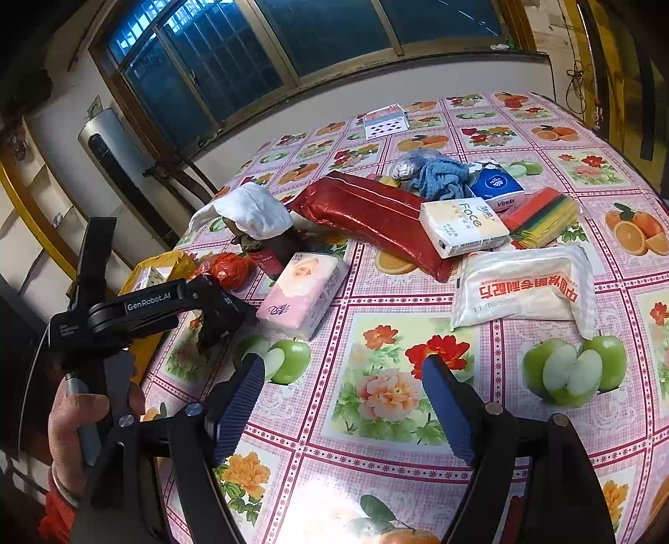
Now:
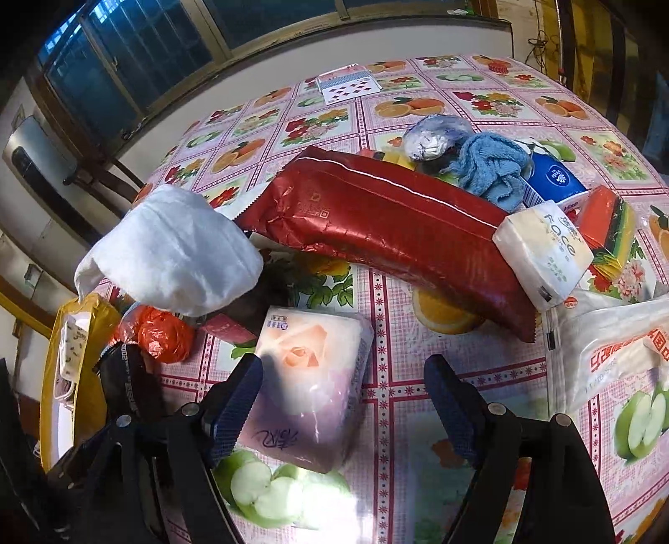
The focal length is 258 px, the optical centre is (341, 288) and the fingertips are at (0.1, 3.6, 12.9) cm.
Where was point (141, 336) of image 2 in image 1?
[215, 269]
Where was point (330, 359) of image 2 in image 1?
[317, 272]
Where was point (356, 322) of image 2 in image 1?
[335, 258]
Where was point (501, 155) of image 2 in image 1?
[444, 171]
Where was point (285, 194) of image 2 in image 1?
[311, 194]
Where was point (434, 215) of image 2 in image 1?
[387, 207]
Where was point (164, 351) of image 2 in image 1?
[227, 277]
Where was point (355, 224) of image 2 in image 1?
[342, 209]
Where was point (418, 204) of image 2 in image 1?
[381, 202]
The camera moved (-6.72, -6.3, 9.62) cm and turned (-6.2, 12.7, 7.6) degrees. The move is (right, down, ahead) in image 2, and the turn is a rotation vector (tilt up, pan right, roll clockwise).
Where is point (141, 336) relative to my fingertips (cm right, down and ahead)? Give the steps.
Same point in image 1: (215, 269)
Lens distortion: too large to triangulate
Estimated depth ~ 14.5 cm
Right of the camera ~ -14.6 cm
Down from the camera ~ 3.5 cm
Offset = (right, down, depth) - fingertips = (-14.6, 3.5, 14.5) - (0.1, 3.6, 12.9) = (-14.7, -0.1, 1.6) cm
Between the fingers? no
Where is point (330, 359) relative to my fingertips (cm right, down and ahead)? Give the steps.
Same point in image 1: (317, 272)
Lens distortion: small
Without the rotation = (317, 272) rotated by (6.2, -12.7, -7.6) degrees = (253, 250)
Parallax in y = 250 - 359 = -109 px
Pixels from centre = 250 - 288 = -38 px
Depth = (focal length * move down - pixels from centre * move ahead) / parallax = (258 * (-6.3) - (-38) * 9.62) / (-109) = (-1625.4 - (-365.56)) / (-109) = -1259.84 / (-109) = 11.6 cm
Right of the camera = (x - centre x) * depth / focal length = (330 - 341) * 11.6 / 258 = -0.5 cm
Down from the camera = (y - centre y) * depth / focal length = (359 - 288) * 11.6 / 258 = 3.2 cm
Offset = (right, down, depth) - fingertips = (-0.5, 3.2, 11.6) - (0.1, 3.6, 12.9) = (-0.6, -0.4, -1.3) cm
Between the fingers? yes
